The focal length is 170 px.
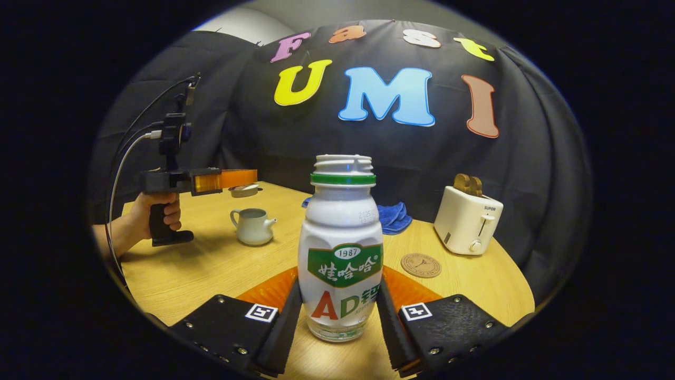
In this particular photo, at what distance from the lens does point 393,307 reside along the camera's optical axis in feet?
0.252

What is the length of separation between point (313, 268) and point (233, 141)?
3.355 ft

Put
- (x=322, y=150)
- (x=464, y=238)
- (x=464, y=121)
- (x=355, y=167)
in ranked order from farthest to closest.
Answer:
1. (x=322, y=150)
2. (x=464, y=121)
3. (x=464, y=238)
4. (x=355, y=167)

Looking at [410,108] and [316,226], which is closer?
[316,226]

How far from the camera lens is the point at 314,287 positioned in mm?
92

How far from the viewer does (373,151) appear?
59.0 cm

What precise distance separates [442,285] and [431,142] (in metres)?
0.494

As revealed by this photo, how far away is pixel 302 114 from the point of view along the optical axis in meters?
0.673

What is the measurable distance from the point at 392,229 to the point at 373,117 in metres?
0.446

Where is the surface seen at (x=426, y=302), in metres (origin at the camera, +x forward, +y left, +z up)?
(0.069, -0.051, -0.071)

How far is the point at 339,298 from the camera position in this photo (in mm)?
88

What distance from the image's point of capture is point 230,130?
2.606 feet

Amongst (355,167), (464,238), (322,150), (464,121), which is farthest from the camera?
(322,150)

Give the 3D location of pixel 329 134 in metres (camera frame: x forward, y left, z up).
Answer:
(0.644, 0.035, 0.276)

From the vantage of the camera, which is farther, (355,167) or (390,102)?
(390,102)

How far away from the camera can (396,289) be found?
96 mm

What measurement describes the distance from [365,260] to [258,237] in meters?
0.282

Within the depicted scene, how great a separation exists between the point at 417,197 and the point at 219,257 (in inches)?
24.26

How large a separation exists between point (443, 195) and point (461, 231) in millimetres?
193

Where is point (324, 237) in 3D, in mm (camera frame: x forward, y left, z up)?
(88, 8, -26)

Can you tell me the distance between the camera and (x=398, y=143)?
1.786ft

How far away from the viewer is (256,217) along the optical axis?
326 mm

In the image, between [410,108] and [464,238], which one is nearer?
[464,238]
